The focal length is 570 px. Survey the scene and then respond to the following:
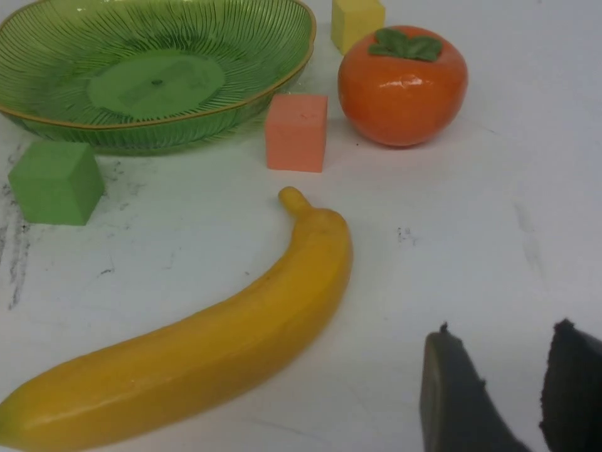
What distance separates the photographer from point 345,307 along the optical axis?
0.908 feet

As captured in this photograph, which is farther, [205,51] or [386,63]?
[205,51]

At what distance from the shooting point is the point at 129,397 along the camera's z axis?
211 millimetres

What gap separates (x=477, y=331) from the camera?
0.869 ft

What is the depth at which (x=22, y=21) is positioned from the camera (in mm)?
449

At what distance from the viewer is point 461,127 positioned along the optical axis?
0.387m

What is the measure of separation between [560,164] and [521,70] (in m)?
0.118

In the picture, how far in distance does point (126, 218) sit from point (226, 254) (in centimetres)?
6.8

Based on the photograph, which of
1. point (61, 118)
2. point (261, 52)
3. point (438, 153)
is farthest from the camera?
point (261, 52)

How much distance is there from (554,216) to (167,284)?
0.214 metres

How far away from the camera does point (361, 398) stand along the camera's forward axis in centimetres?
24.1

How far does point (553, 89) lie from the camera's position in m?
0.420

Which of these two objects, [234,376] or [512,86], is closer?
[234,376]

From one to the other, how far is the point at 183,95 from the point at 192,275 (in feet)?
0.609

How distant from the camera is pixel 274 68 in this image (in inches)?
16.96

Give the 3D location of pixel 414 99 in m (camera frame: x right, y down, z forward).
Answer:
(0.065, -0.073, 0.332)

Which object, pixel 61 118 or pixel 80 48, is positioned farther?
pixel 80 48

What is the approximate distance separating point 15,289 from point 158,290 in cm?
7.5

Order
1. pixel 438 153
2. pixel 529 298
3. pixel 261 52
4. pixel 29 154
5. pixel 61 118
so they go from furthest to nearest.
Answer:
pixel 261 52 > pixel 61 118 > pixel 438 153 > pixel 29 154 > pixel 529 298

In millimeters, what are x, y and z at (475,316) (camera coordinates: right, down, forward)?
(82, 43, 271)

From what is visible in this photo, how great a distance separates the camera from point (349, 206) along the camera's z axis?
332mm

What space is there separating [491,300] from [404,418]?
0.260 ft

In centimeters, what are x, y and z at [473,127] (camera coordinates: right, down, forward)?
(11.5, -6.6, 38.7)
